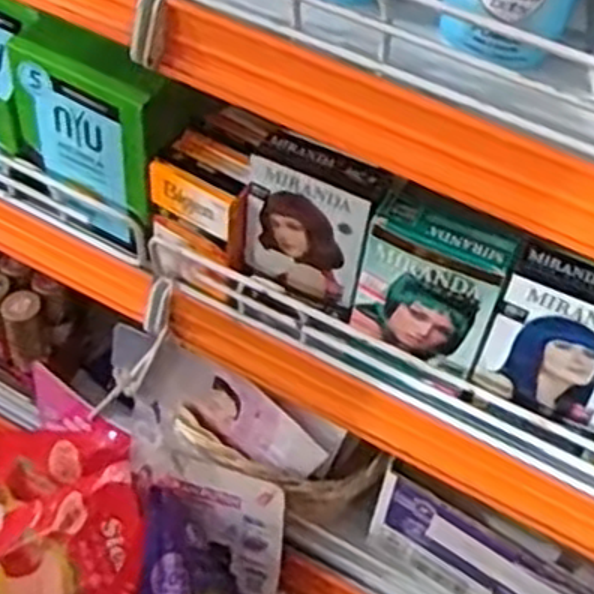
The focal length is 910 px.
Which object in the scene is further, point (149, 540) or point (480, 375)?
point (149, 540)

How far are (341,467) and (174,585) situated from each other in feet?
0.482

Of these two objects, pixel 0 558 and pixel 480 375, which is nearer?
pixel 480 375

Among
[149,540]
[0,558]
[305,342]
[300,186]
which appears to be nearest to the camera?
[300,186]

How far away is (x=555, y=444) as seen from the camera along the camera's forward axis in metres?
0.473

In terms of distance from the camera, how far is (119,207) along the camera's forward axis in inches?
20.97

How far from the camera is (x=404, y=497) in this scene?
22.56 inches

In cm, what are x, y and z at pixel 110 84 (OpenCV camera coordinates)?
(-9.7, -11.0, 46.5)

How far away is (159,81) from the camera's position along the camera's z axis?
474mm

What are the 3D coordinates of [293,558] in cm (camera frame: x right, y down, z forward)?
(-0.2, 18.0, 64.8)

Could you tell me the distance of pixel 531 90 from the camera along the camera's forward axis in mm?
363

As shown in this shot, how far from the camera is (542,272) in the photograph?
1.370 feet

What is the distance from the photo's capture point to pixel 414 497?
1.876ft

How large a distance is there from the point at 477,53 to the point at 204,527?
38.7 cm

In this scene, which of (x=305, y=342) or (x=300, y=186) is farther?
(x=305, y=342)

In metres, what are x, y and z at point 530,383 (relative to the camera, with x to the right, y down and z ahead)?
(0.115, 0.042, 0.452)

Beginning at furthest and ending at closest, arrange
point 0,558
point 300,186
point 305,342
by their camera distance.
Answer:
point 0,558 > point 305,342 > point 300,186

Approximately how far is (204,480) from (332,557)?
10.7cm

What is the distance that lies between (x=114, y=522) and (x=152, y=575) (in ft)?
0.184

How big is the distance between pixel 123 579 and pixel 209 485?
0.077 m

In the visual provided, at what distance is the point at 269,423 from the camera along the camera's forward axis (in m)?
0.626

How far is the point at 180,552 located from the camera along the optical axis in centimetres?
59.5

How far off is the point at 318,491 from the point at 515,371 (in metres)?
0.219
